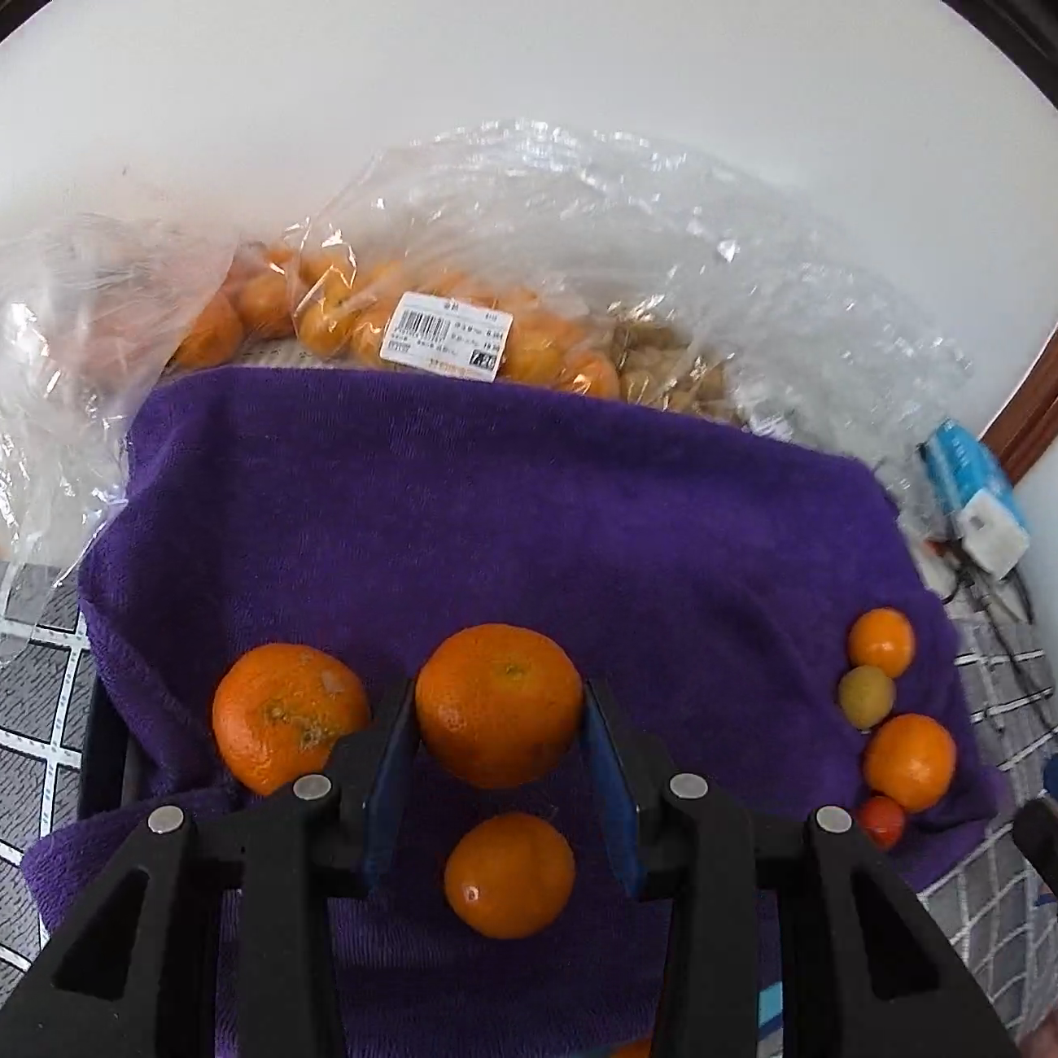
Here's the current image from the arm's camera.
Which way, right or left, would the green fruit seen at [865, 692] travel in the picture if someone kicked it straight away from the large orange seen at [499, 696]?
Right

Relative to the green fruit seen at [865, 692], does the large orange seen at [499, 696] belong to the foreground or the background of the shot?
The foreground

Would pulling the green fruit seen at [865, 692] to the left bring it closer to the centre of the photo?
Yes

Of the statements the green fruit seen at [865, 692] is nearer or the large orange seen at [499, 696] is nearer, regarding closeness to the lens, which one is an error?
The green fruit is nearer

